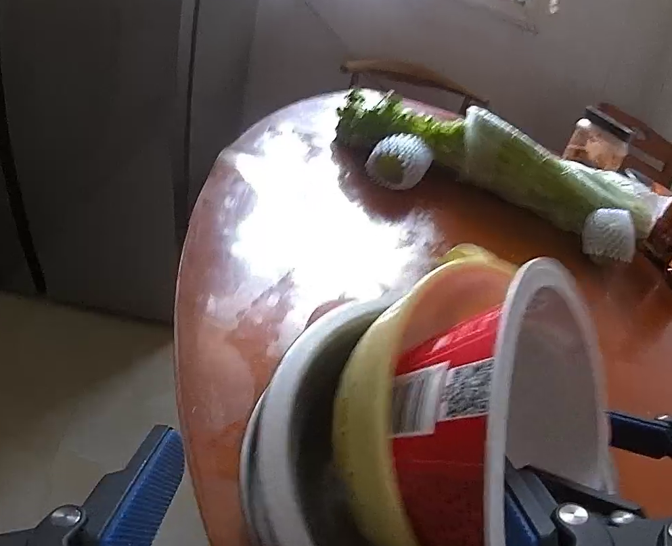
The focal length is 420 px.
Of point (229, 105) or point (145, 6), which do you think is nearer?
point (145, 6)

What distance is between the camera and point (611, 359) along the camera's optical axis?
0.949 feet

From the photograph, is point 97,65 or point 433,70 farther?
point 433,70

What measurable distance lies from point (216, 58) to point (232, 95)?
0.820ft

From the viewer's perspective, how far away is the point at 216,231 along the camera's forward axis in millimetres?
295

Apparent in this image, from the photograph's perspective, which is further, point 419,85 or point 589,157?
point 419,85

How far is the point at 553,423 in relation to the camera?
0.140 metres

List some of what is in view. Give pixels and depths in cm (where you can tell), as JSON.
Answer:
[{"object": "white-lined red bowl", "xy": [469, 421], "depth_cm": 8.2}, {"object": "yellow bowl", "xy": [361, 427]}, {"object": "grey metal bowl", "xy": [286, 495]}]

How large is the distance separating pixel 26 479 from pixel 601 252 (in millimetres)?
1163

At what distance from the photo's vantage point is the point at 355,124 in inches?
16.83

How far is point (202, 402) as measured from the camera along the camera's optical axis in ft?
0.621

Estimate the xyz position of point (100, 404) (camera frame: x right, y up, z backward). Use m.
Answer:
(-0.595, -0.319, -0.886)

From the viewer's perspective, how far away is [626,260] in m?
0.380

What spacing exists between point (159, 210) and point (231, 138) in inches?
19.08

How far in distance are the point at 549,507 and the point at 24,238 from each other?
1.273 meters

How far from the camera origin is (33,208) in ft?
2.848

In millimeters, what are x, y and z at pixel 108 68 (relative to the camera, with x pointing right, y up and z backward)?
(-439, 418, -659)

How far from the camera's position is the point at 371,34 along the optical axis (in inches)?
47.15
